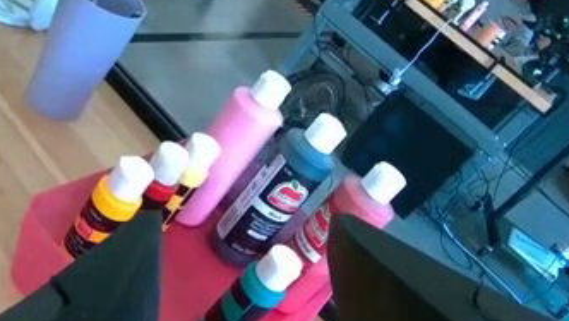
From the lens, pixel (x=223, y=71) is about 303.6cm away.
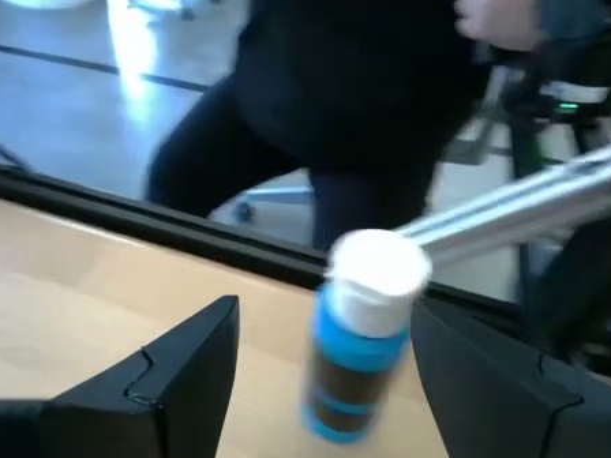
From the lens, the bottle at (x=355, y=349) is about 13.9cm away.
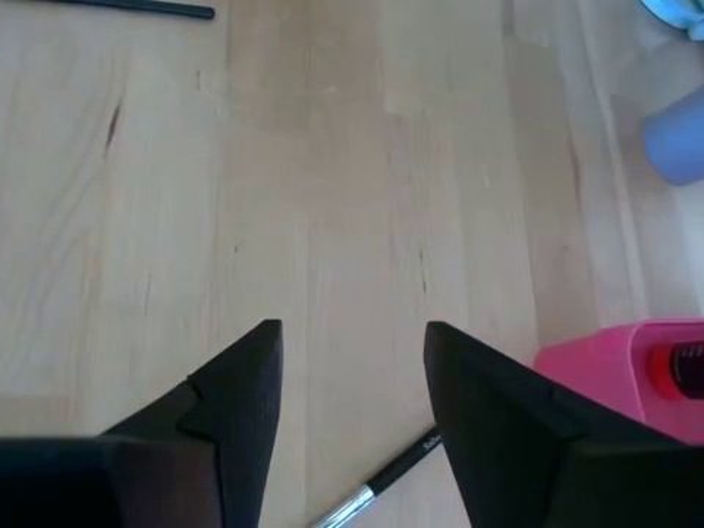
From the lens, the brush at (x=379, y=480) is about 22.2cm away.
